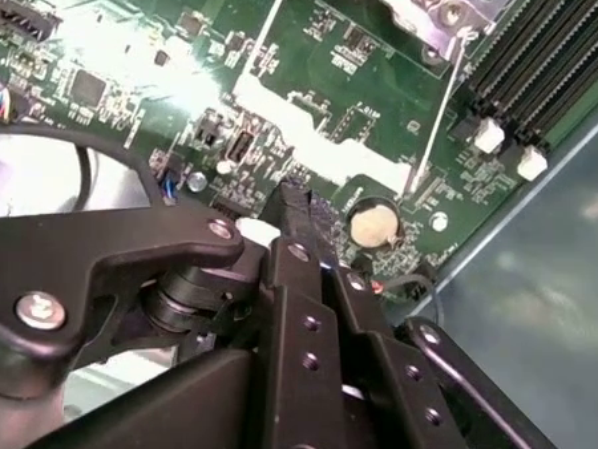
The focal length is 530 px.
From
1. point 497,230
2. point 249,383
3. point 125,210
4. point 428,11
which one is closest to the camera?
point 249,383

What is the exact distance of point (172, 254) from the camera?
9.8cm

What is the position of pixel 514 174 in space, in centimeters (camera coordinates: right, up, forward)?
(8.4, 1.9, 21.6)

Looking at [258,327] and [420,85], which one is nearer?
[258,327]

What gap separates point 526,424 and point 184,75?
153mm

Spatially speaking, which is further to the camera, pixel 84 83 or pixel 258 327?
pixel 84 83

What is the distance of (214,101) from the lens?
196 millimetres

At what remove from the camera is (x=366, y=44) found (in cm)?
18.8

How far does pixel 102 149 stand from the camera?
19.2 centimetres

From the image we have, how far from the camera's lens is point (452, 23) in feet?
0.593

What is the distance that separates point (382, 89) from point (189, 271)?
4.74 inches

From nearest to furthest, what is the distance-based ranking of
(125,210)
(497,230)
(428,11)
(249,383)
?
(249,383)
(125,210)
(428,11)
(497,230)

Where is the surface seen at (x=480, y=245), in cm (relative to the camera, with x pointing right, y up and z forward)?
(7.4, -0.9, 22.5)

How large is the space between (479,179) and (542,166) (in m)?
0.027

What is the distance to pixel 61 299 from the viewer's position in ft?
0.233

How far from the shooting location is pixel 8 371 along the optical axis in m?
0.062

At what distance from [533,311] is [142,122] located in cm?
15.6

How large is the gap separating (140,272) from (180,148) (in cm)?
11.8

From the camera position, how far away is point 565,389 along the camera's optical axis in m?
0.195

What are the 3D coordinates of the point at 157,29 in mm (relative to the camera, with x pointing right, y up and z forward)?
(-49, 67, 182)

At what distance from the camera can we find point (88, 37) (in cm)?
18.2

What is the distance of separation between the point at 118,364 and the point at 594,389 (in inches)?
6.60
